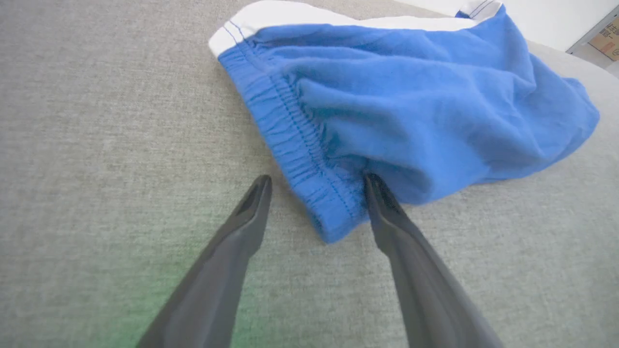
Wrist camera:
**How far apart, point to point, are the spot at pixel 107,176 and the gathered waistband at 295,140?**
78 millimeters

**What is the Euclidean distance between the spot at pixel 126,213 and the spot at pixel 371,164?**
100 millimeters

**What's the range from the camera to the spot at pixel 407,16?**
218 millimeters

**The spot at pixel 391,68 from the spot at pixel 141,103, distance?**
116 millimeters

